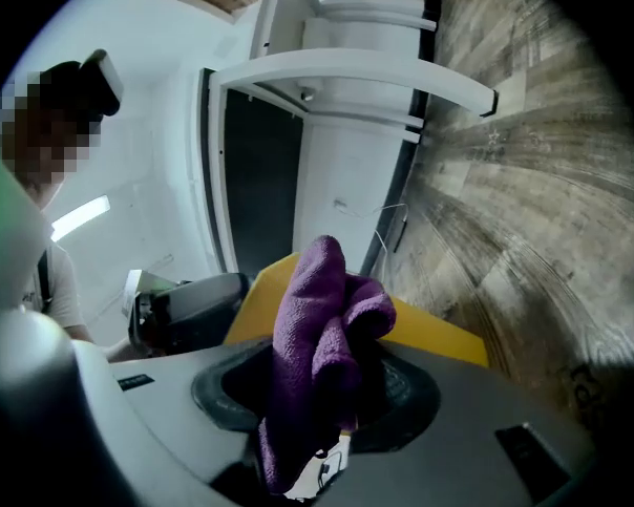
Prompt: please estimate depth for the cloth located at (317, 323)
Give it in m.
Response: It's about 0.094 meters away.

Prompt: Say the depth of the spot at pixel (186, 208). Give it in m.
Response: 1.686 meters from the camera.

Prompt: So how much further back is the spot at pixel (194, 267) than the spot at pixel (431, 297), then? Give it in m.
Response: About 1.990 meters.

